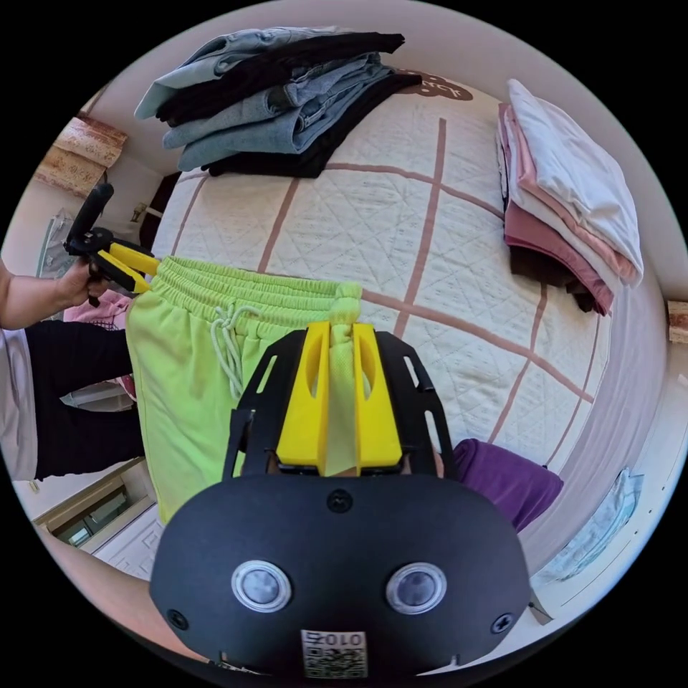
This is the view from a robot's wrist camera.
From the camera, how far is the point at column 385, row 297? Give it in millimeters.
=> 190 mm
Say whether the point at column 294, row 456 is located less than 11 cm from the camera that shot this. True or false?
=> true
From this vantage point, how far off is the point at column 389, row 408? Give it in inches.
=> 3.0 in
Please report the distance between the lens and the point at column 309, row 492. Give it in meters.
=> 0.047 m
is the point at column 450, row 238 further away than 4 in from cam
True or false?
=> true
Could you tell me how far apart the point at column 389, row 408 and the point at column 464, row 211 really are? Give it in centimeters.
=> 22.9 cm
